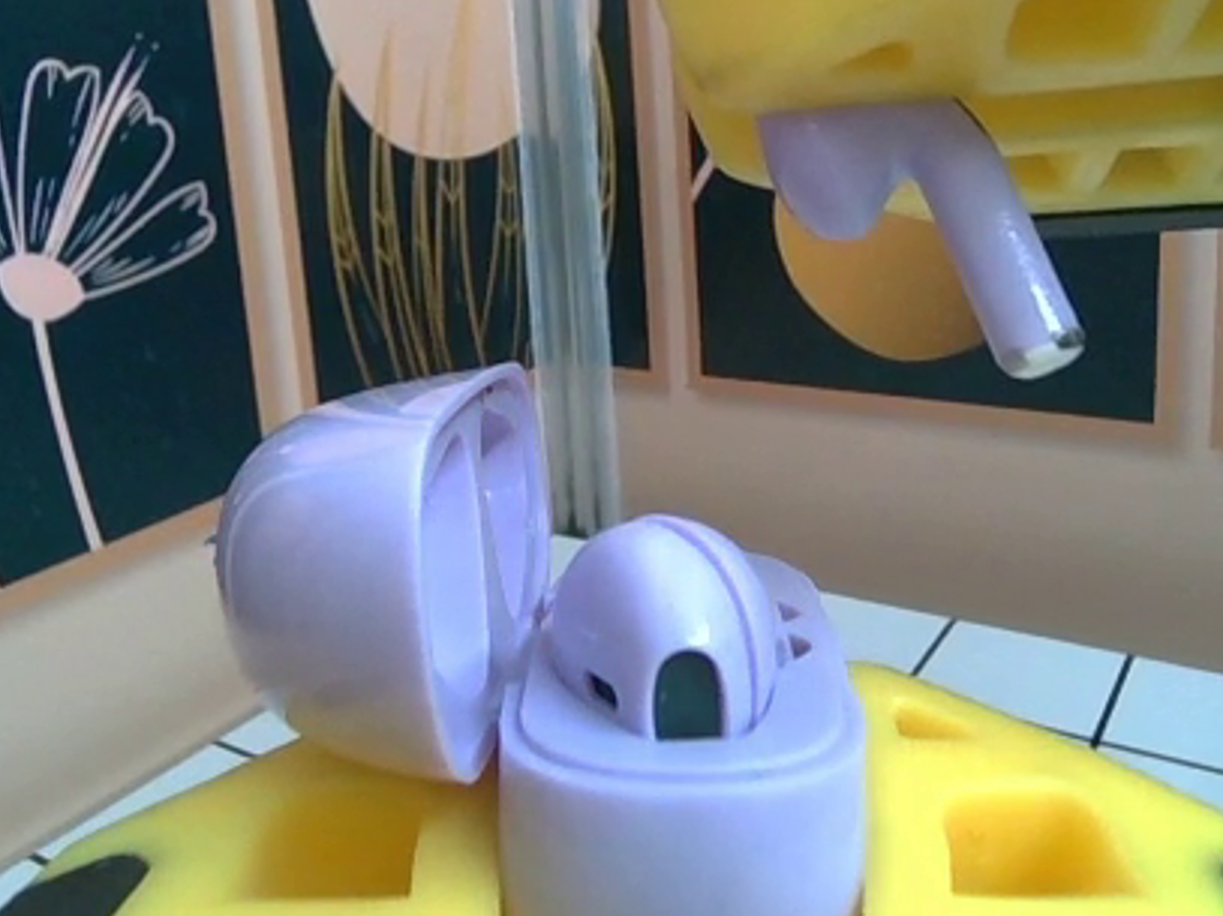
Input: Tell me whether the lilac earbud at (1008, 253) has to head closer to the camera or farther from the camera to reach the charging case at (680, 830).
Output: closer
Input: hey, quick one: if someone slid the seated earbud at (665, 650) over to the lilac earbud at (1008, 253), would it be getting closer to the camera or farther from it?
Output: farther
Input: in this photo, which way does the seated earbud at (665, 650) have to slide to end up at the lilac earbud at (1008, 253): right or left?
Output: right
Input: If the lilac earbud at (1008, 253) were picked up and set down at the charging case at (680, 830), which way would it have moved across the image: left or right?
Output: left
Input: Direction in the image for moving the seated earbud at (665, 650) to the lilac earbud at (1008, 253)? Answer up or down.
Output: up
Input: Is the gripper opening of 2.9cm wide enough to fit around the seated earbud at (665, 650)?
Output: yes
